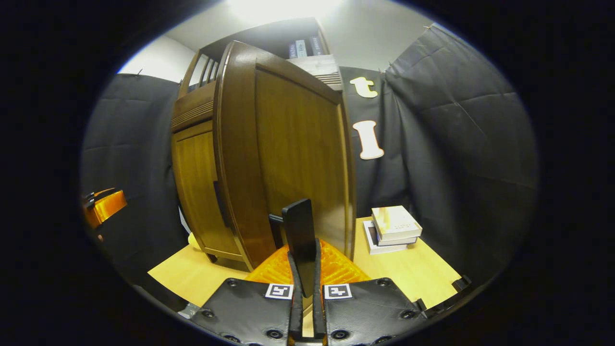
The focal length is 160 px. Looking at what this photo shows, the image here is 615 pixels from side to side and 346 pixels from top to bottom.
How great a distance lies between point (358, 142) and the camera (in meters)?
1.01

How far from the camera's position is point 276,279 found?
7.3 cm

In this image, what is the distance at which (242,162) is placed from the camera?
4.58 inches

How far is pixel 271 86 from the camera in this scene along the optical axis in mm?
140

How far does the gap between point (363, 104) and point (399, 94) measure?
0.31 m

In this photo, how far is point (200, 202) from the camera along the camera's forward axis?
0.39m

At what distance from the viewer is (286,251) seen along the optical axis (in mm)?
110

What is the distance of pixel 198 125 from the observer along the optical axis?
1.136 feet

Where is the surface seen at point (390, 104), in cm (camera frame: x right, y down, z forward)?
(64.6, -65.2, 96.8)

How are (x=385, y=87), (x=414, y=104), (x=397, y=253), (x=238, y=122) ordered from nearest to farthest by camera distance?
(x=238, y=122) → (x=397, y=253) → (x=414, y=104) → (x=385, y=87)

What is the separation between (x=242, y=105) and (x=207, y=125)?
338 mm

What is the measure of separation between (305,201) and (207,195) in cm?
39.8

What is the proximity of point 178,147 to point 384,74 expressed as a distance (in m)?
1.55

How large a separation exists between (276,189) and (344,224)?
262 mm

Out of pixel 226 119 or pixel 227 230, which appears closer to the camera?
pixel 226 119

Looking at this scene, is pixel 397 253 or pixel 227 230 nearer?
pixel 227 230

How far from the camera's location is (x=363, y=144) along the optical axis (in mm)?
1005

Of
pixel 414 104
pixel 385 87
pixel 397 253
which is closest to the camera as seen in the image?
pixel 397 253

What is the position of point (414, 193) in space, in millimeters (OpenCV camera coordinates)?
(721, 132, 869)

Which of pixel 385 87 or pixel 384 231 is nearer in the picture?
pixel 384 231

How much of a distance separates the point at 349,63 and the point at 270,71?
141.2 centimetres

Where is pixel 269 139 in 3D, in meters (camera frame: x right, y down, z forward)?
(-0.038, -0.042, 0.145)

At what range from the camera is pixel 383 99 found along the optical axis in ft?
3.21
